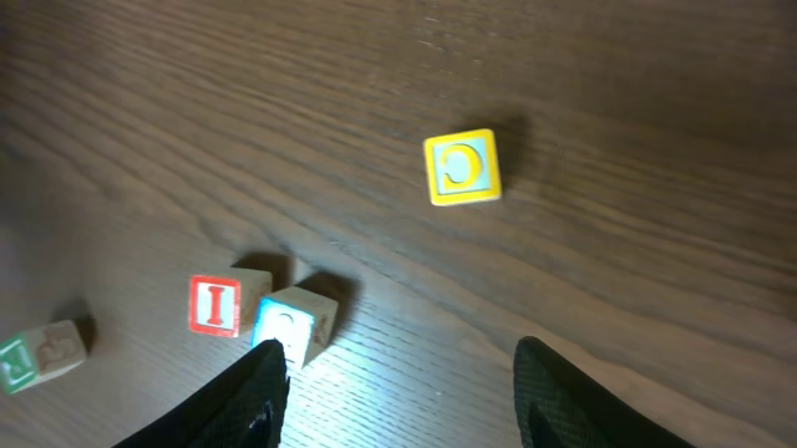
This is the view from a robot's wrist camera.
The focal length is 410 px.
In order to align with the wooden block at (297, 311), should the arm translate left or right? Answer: Left
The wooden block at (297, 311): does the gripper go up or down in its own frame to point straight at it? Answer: Down
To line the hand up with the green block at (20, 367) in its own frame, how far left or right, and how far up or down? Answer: Left by 22cm, down by 11cm
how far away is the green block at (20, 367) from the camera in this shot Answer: 24cm
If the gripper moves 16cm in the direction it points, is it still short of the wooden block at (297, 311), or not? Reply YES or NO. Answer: NO
